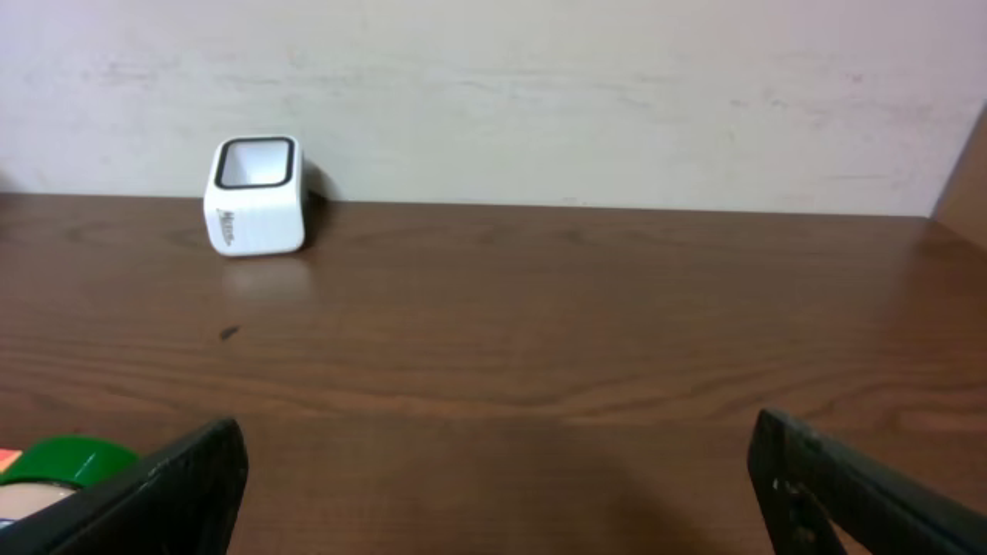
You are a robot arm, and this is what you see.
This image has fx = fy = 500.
How much should the hand move in the plane perpendicular to the gripper's axis to point right at the green lid?
Answer: left 17.6 cm, then down 8.7 cm
How much reach is still needed along the approach axis to get level with the green lid?
Answer: 8.5 cm
